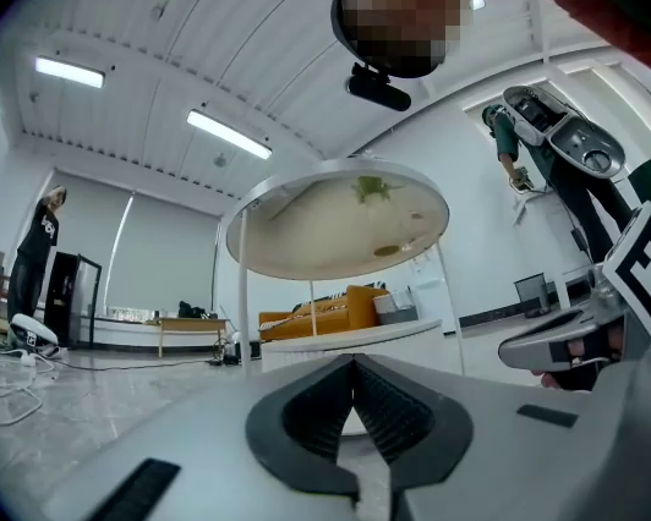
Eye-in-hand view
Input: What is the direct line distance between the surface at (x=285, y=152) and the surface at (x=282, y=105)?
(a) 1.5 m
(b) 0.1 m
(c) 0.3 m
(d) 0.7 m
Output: d
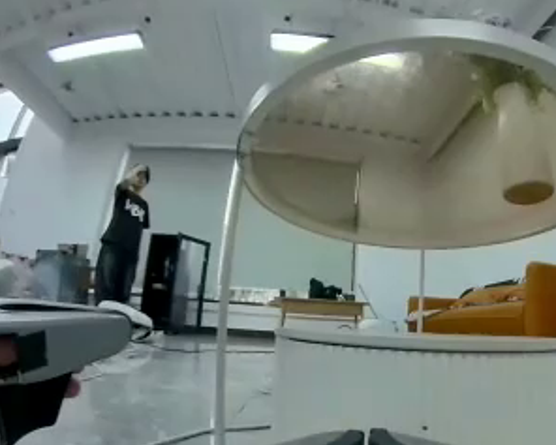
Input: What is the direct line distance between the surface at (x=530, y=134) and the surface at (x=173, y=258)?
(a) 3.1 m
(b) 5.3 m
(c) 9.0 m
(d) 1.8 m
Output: a
